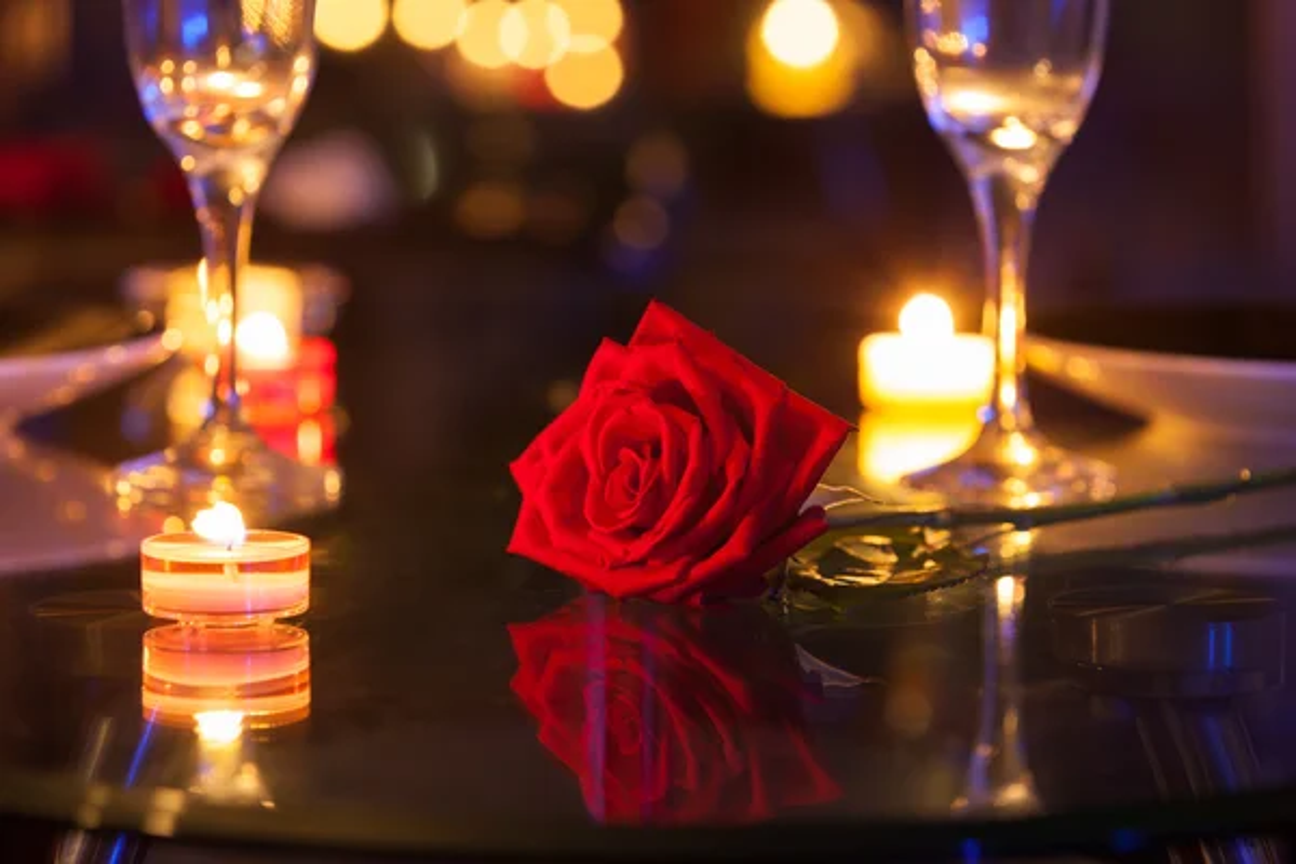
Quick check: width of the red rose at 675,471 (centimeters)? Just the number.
7.6

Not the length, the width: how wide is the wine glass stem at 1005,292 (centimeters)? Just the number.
1.1

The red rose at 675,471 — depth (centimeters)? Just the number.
74.2

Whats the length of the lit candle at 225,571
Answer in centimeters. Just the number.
3.8

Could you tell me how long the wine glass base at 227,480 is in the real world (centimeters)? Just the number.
6.5

